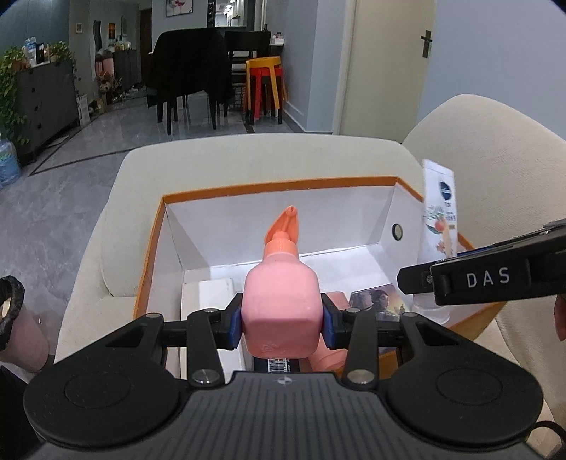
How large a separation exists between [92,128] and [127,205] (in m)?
2.90

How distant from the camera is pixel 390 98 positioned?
5.685ft

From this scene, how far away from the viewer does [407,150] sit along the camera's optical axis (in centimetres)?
53.2

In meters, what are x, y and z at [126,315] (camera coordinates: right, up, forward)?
(-0.192, -0.092, 0.266)

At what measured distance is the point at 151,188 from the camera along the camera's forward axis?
363 mm

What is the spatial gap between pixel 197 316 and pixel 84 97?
3762 mm

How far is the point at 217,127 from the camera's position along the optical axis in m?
2.02

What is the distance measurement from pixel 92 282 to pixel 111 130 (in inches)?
98.79

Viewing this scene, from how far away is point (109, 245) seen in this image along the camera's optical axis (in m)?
0.32

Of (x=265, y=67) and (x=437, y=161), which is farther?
(x=265, y=67)

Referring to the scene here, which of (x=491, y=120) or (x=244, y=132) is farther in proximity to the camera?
(x=244, y=132)

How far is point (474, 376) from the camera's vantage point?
0.05 meters

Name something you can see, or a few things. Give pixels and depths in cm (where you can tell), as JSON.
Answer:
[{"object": "flat white box", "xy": [212, 293], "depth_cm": 26.4}, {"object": "darker coral pump nozzle", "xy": [284, 224]}, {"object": "pink pump bottle", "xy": [281, 301], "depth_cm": 11.7}]

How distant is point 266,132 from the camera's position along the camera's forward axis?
196.1 cm

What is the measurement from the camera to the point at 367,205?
34.5cm

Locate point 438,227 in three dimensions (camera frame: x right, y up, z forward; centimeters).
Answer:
(10.4, 0.8, 16.2)

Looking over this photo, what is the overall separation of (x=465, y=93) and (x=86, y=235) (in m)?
1.48

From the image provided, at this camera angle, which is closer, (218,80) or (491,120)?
(491,120)
